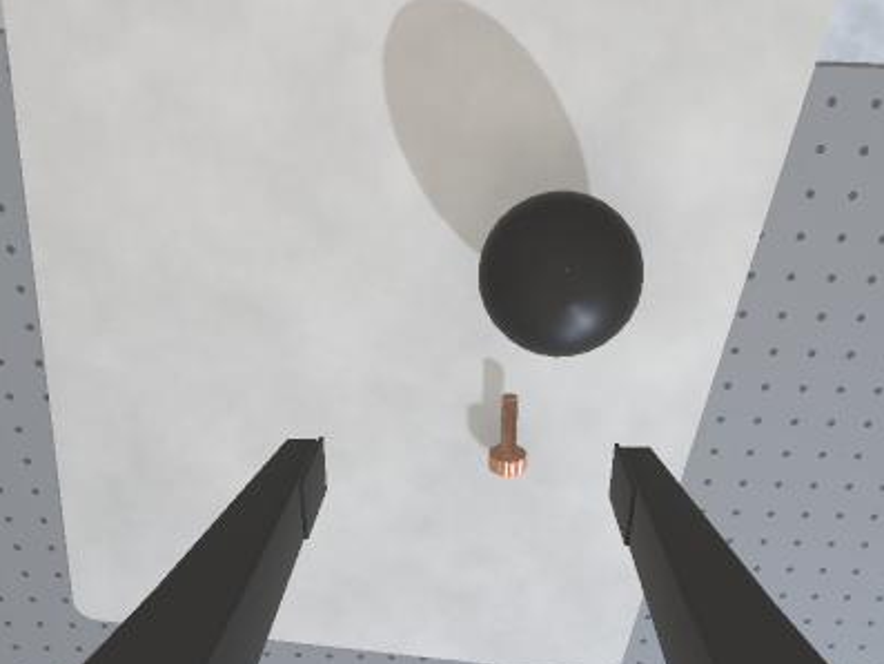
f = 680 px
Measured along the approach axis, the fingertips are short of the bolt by 0.166 meters.
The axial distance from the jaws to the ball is 0.111 meters.
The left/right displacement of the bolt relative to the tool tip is 0.017 meters right.
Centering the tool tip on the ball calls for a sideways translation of 0.032 meters right.
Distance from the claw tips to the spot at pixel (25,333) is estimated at 0.280 meters.
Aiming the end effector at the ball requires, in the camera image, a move up.
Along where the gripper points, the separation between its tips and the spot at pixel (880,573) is 0.183 meters.
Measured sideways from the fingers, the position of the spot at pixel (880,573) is 0.229 meters right.
